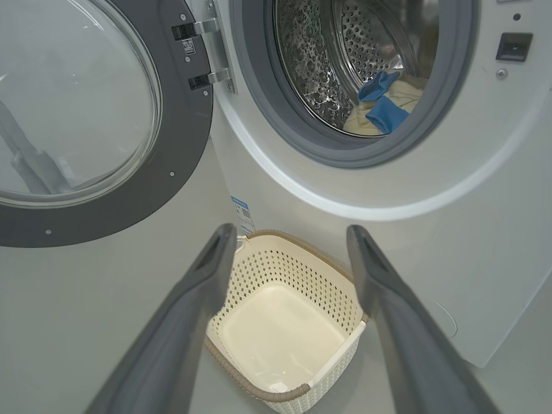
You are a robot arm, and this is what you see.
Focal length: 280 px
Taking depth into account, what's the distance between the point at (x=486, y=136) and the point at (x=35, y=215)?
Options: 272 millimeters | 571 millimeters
571 millimeters
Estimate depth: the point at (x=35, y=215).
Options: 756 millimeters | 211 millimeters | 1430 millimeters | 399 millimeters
399 millimeters
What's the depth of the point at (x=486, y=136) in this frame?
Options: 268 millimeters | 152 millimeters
268 millimeters
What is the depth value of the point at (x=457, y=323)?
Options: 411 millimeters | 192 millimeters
411 millimeters
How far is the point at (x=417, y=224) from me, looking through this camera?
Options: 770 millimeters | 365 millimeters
365 millimeters
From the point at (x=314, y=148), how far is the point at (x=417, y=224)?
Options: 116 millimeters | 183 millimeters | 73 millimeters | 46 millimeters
183 millimeters
